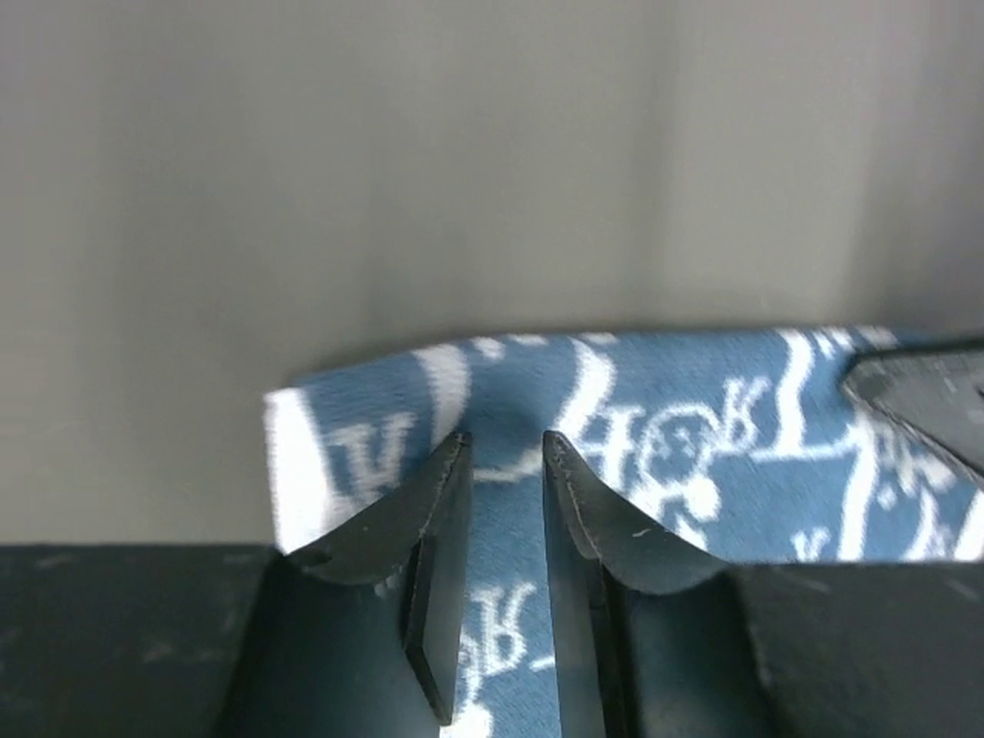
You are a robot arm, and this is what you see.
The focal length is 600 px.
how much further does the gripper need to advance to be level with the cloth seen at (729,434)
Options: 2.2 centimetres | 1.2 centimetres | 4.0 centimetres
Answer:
2.2 centimetres
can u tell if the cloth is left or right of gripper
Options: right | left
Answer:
right
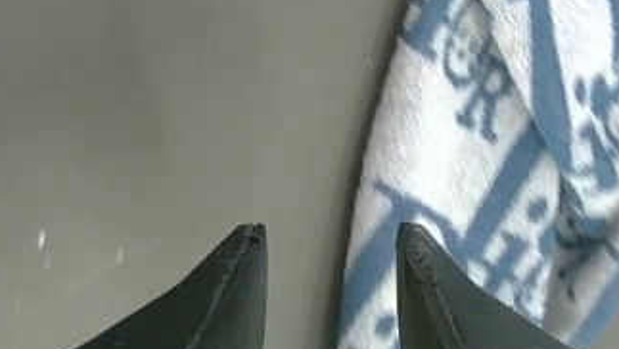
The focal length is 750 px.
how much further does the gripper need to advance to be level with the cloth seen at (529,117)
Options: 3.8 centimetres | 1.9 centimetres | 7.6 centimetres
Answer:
7.6 centimetres
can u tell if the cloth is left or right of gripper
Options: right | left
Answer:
right
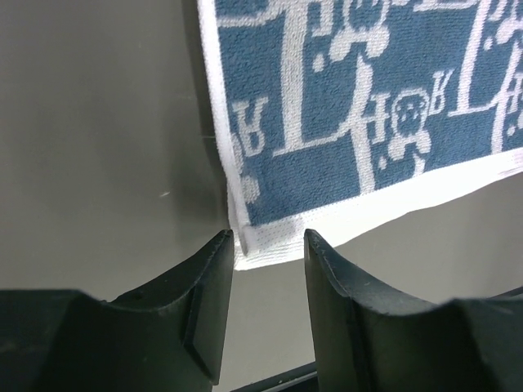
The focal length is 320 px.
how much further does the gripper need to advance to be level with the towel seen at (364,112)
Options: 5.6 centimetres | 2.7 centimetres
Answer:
5.6 centimetres
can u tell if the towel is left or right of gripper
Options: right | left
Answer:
right
